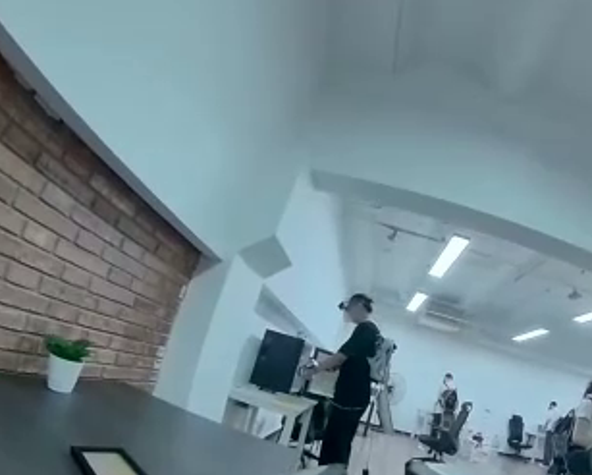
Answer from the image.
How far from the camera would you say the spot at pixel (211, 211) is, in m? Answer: approx. 1.364 m
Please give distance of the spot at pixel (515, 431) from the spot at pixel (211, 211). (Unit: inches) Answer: approx. 194.7 in
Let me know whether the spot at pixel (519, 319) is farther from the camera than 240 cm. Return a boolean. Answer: true
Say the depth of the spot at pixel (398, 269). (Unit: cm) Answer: approx. 464.2 cm
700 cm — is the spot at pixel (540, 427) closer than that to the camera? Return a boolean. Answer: true
